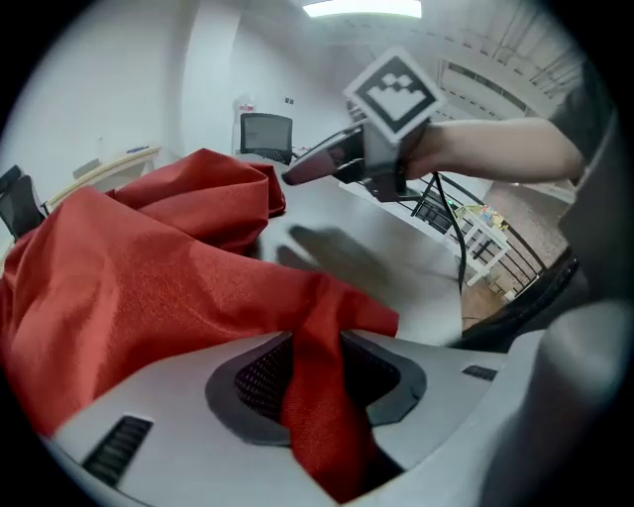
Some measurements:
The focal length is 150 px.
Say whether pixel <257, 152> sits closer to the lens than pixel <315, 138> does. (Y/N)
Y
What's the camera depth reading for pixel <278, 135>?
About 1.14 meters
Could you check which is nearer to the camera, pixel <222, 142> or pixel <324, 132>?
Pixel <222, 142>
